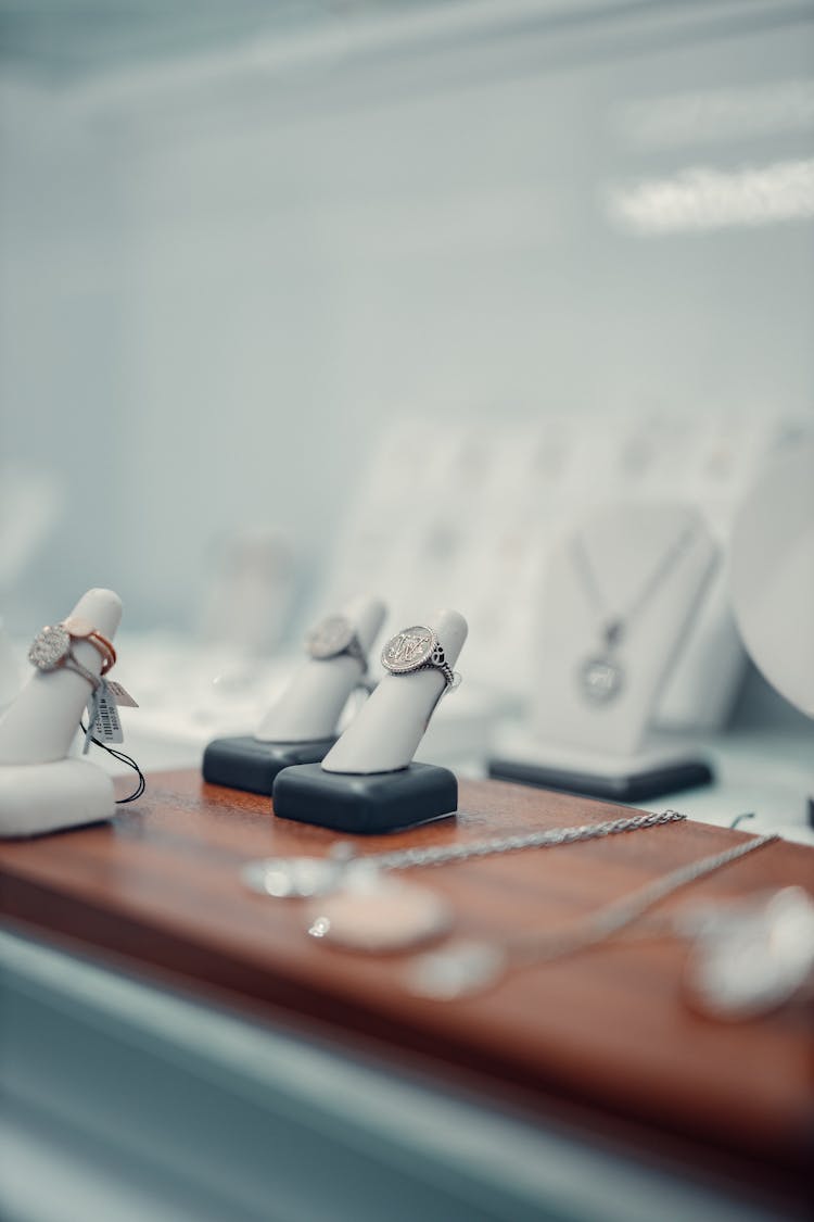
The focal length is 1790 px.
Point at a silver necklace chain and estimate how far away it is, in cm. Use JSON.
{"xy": [410, 858], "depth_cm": 50.1}
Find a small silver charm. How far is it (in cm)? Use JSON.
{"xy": [294, 877], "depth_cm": 47.5}
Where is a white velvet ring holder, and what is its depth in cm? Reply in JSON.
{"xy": [381, 758], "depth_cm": 54.1}
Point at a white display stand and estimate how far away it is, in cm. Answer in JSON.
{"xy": [647, 646], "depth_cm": 68.8}
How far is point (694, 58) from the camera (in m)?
0.883
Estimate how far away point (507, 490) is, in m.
0.926
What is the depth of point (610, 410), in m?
0.932
